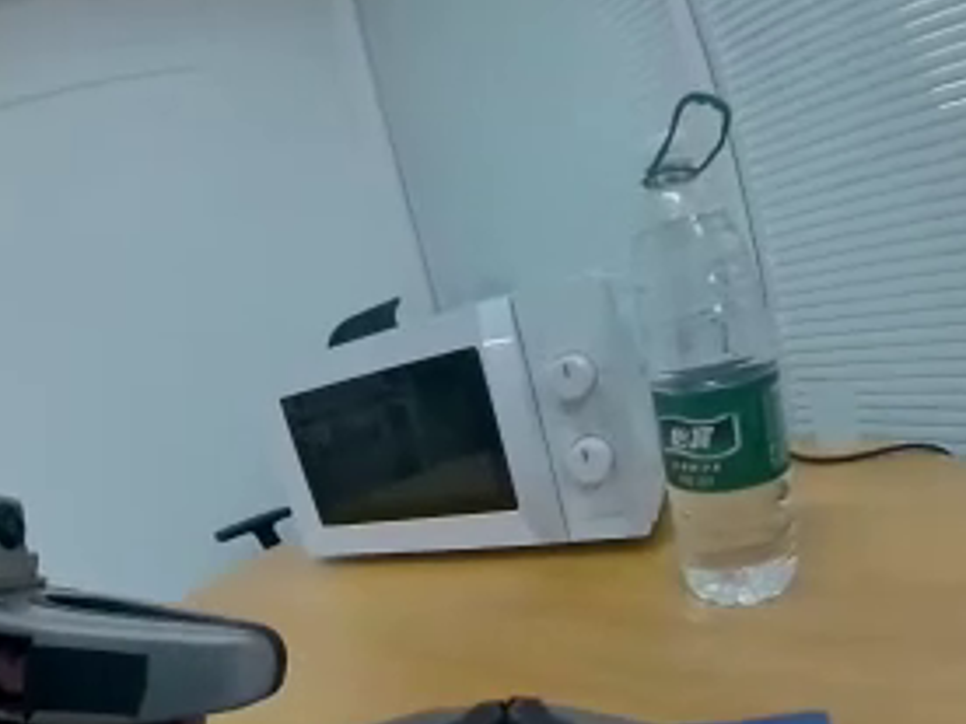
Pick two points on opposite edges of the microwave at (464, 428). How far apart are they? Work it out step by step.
Physical size ≈ 23.7 cm
Opposite edges: (448, 313), (482, 545)
Size in pixels = √((482 - 448)² + (545 - 313)²) = 234 px
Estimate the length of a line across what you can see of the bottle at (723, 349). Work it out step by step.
Physical size ≈ 8.5 cm
Opposite edges: (647, 363), (774, 340)
Size in pixels = √((774 - 647)² + (363 - 340)²) = 129 px
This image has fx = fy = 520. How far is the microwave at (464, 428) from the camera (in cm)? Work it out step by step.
Depth = focal length × physical size / size in pixels = 520 × 23.7 / 234 = 52.7 cm
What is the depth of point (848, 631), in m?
0.296
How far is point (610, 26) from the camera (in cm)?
78.8
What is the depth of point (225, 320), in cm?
151.8
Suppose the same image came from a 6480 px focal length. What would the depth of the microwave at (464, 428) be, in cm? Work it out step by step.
Depth = focal length × physical size / size in pixels = 6480 × 23.7 / 234 = 656.3 cm
